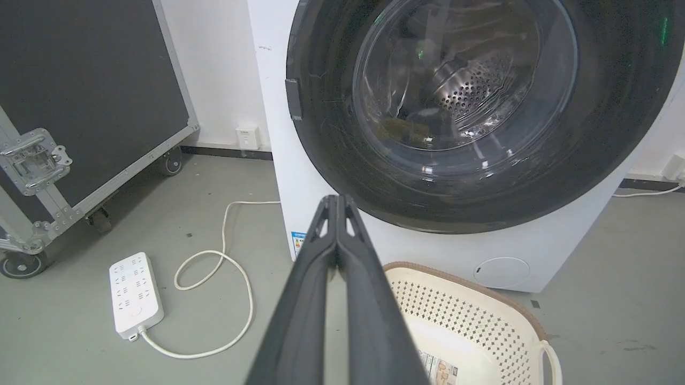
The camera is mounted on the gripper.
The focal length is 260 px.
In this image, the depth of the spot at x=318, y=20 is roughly 13.5 inches.
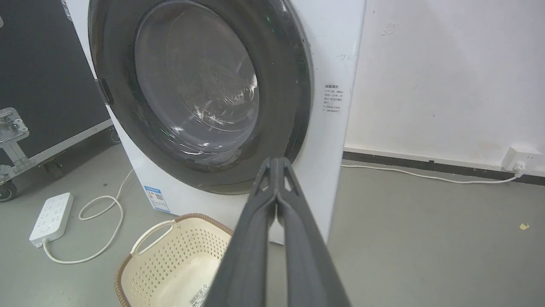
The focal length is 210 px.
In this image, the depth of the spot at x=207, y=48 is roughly 16.0 inches.
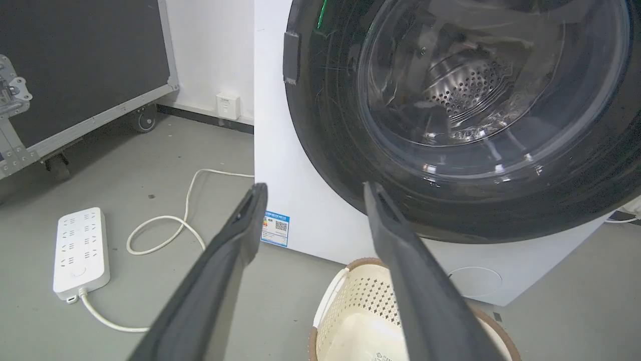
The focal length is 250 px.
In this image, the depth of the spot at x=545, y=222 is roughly 13.1 inches.
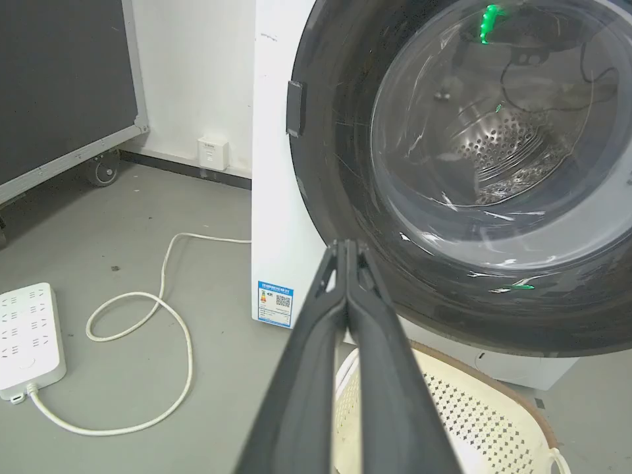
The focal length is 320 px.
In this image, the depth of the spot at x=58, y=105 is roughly 32.4 inches.
